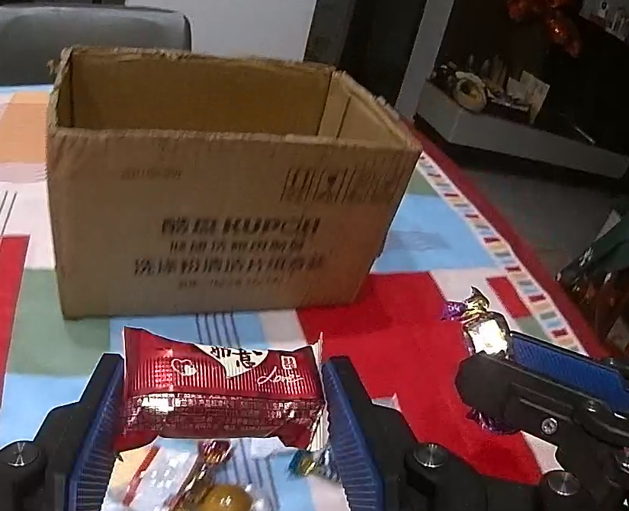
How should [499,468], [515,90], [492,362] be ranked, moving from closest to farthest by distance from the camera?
[492,362]
[499,468]
[515,90]

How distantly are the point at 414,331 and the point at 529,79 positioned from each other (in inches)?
104.10

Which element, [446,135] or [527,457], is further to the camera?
[446,135]

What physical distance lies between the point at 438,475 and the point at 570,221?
300.3 cm

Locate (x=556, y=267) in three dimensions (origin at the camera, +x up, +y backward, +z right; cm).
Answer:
(-6.3, -210.7, 120.7)

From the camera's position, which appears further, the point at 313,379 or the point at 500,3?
the point at 500,3

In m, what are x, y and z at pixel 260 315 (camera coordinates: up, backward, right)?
(-0.046, -0.358, -0.041)

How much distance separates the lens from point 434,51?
8.163ft

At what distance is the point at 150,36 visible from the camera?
65.7cm

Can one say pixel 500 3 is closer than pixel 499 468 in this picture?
No

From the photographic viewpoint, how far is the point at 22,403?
23.8cm

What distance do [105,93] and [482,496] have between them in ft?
1.207

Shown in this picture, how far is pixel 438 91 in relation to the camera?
2425mm

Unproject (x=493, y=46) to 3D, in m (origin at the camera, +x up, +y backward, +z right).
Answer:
(1.209, -2.462, 1.116)

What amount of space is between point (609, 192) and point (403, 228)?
3651 mm

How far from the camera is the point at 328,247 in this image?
0.332 m

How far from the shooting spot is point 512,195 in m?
2.600

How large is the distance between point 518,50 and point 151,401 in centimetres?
300.7

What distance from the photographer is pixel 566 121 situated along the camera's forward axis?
111.53 inches

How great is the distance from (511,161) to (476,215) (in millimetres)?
2477

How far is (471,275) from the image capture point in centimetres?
48.4

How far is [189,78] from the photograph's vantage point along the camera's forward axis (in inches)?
13.87

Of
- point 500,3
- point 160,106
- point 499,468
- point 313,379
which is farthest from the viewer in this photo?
point 500,3
